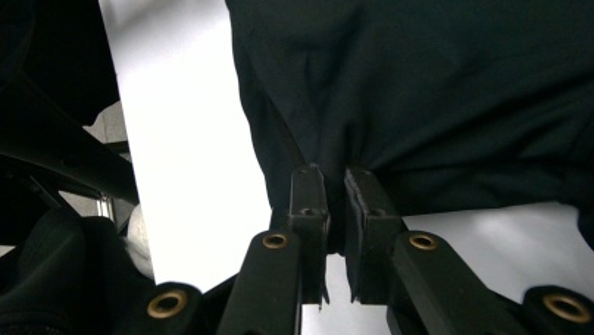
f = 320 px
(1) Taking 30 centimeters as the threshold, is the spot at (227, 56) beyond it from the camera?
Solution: No
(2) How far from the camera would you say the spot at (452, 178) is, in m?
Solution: 0.111 meters
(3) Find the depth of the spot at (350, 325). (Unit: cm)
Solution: 12.3 centimeters
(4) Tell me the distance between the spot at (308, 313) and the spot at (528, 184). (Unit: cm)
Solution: 9.4 centimeters
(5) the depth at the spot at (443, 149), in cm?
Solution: 11.6 centimeters
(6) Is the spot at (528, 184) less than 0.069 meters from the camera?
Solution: No
